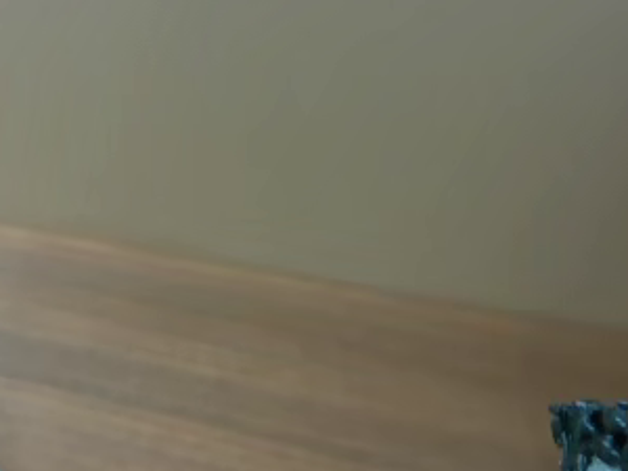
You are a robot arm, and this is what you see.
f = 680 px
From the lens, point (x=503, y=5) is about fifty-six centimetres away.
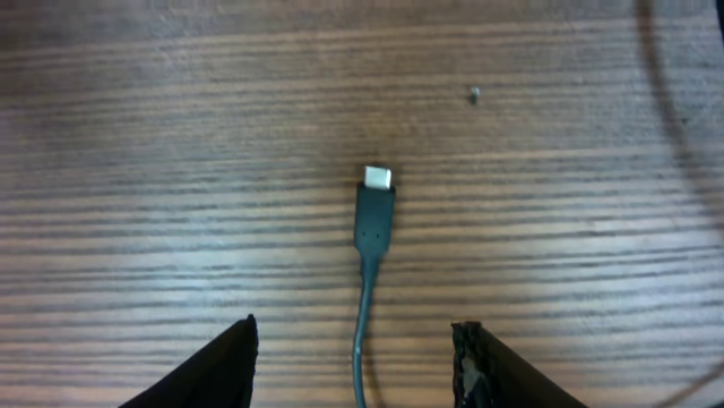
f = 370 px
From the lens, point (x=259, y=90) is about eleven centimetres away.
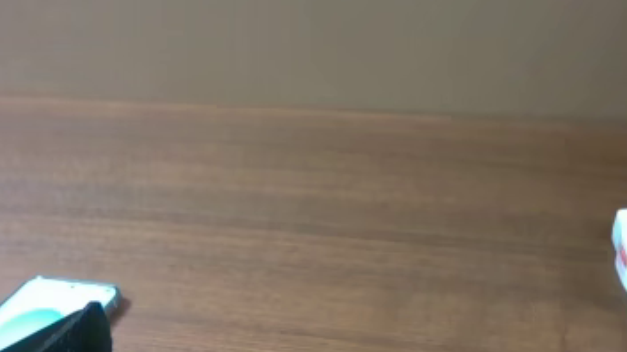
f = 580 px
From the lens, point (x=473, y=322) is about thirty-five centimetres away.
